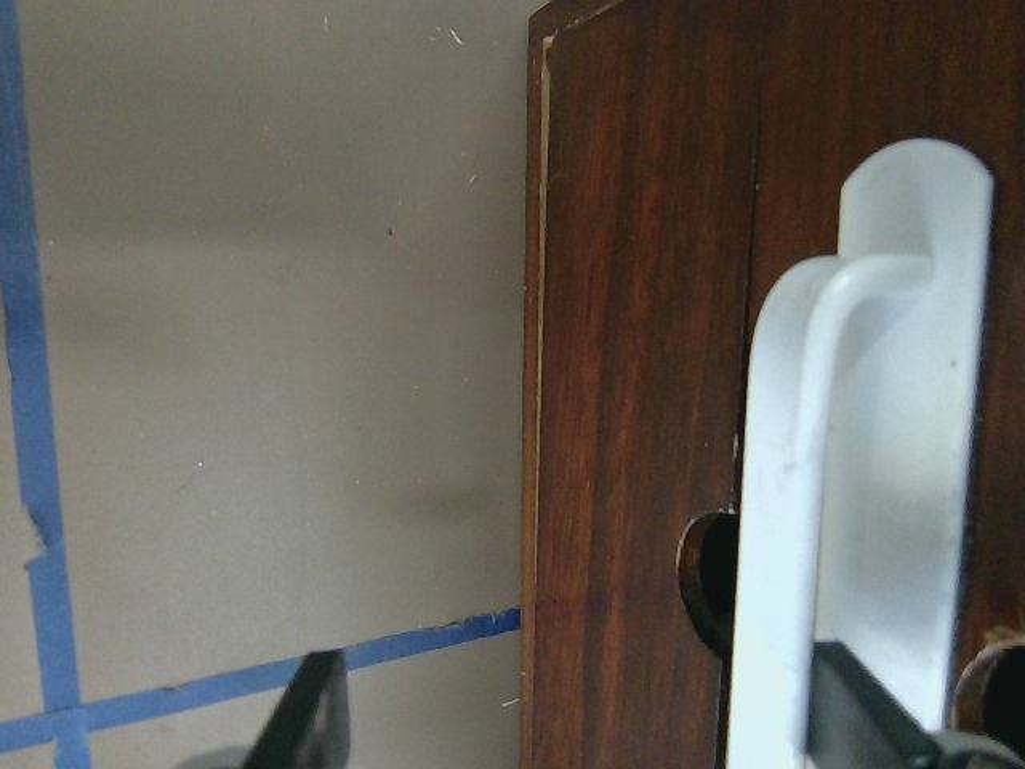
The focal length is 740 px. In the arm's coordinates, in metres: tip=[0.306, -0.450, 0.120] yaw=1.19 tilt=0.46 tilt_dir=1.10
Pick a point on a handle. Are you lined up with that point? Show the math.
Handle: at (867, 335)
Going straight down, the gripper lands at: (399, 507)
Error right in the picture ≈ 0.048 m
Error up in the picture ≈ 0.069 m
Picture right, in the arm's axes = (cos(yaw), sin(yaw)) = (cos(1.19), sin(1.19)) = (0.372, 0.928)
Picture up, in the arm's axes = (-sin(yaw), cos(yaw)) = (-0.928, 0.372)
Move = error right × picture right + error up × picture up = 0.048 × (0.372, 0.928) + 0.069 × (-0.928, 0.372) = (-0.046, 0.070) m
New position = tip + move = (0.306, -0.450) + (-0.046, 0.070) = (0.260, -0.380) m
Length of the move = √((-0.046)² + 0.070²) = 0.084 m
Lined up (within 0.02 m)? 0.084 ≥ 0.02, so no
